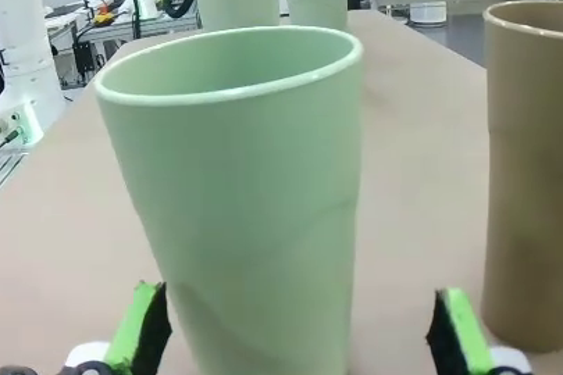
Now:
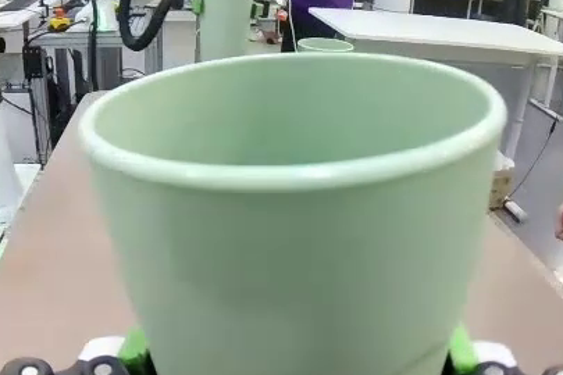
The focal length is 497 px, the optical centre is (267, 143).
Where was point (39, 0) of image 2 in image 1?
[83, 4]
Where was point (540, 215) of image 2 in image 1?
out of view
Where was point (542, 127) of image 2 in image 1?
out of view
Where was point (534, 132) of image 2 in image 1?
out of view
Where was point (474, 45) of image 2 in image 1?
out of view
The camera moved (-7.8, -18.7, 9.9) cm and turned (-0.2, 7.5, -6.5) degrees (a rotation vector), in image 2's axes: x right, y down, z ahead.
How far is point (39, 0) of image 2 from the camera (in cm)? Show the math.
In image 1: (83, 4)
Lens distortion: too large to triangulate
Depth ≈ 269.5 cm
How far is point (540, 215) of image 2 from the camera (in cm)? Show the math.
In image 1: out of view, so can't triangulate
Depth ≈ 235.8 cm
